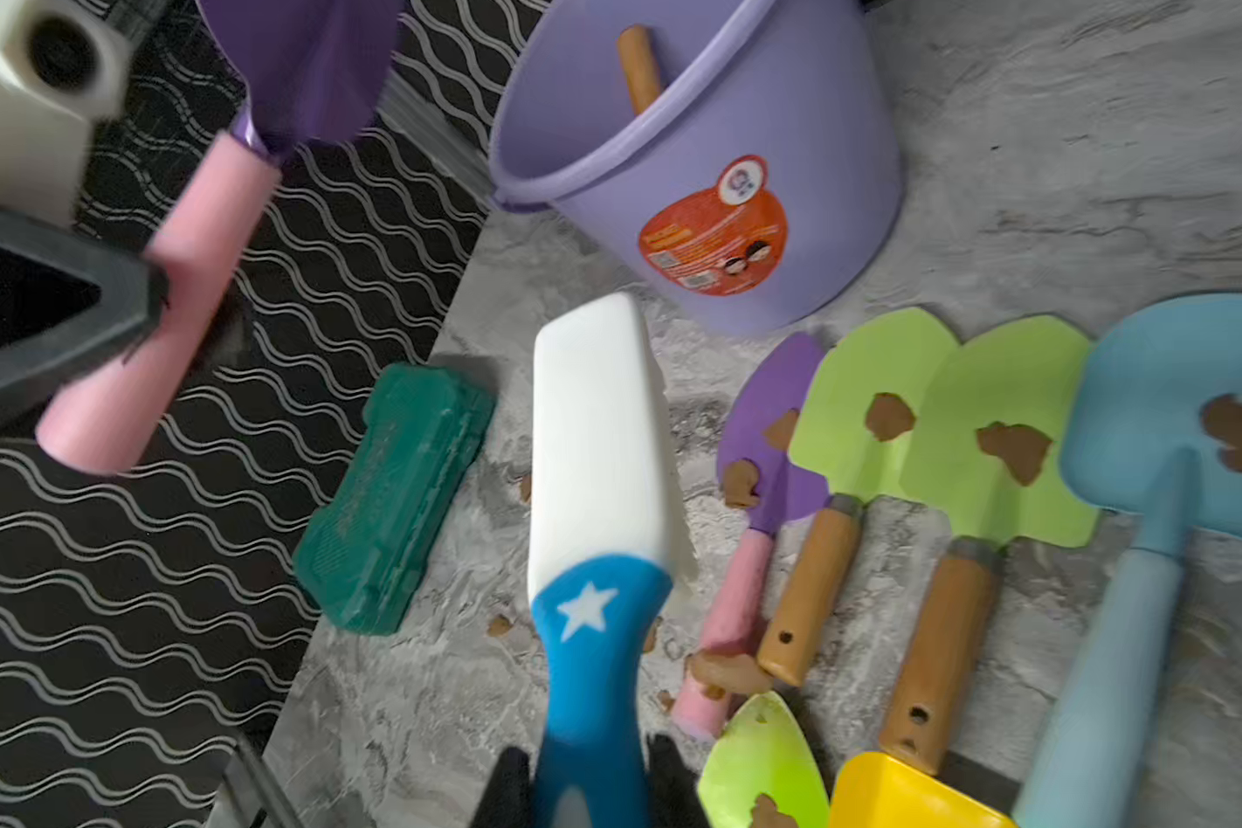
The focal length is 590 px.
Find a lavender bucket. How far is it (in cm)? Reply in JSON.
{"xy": [727, 160], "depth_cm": 26.9}
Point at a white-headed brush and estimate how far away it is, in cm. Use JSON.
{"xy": [596, 475], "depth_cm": 13.0}
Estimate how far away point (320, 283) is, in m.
0.707
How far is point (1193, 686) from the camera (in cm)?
20.0
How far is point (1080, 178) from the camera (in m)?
0.290
